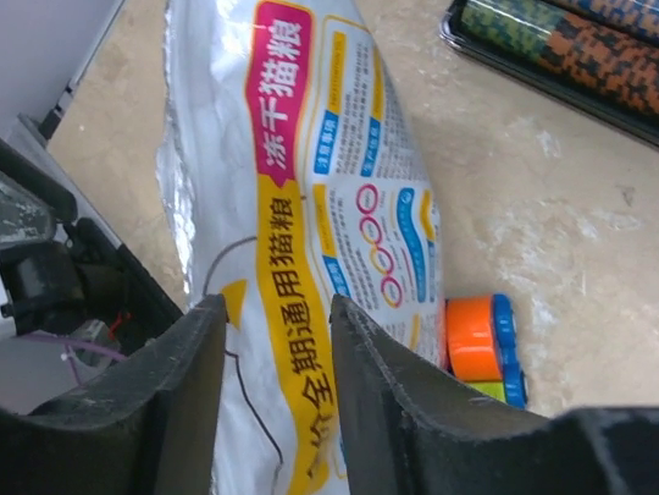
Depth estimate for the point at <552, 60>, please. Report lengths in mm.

Approx. 391mm.

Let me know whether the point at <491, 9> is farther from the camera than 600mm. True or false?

False.

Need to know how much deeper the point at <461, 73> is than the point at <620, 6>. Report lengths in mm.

Approx. 83mm.

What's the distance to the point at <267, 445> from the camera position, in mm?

Approx. 218mm.

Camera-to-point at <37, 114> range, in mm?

Approx. 691mm.

